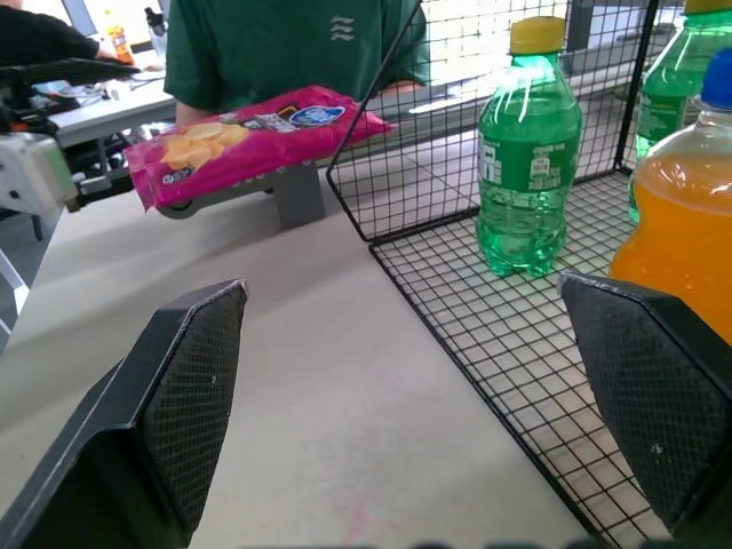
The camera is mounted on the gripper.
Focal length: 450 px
Estimate the distance between the camera and the spot at pixel (321,448). I need it in cm. A rough figure will do. Leave out the unit.
Answer:
22
I'd like the distance from the camera to the spot at pixel (225,413). I need it in cm. A rough figure will do. Leave out the unit.
Answer:
8
Along the viewing direction, how far away is the spot at pixel (532,245)? I need it in cm. A rough figure will do. Leave out the unit.
Answer:
30
If you stretched a string from the spot at pixel (269,146) straight to the spot at pixel (321,448), how long would it be? I need it in cm. A rough figure will do. Leave out the unit.
Answer:
25
How far off is the spot at pixel (148,157) from the spot at pixel (470,364)? I need it in cm. A rough figure will do. Leave out the unit.
Answer:
30
Give me the direct distance from the spot at pixel (225,413) to the spot at pixel (532,245). I need it in cm. A rough figure will do. Leave out the unit.
Answer:
26
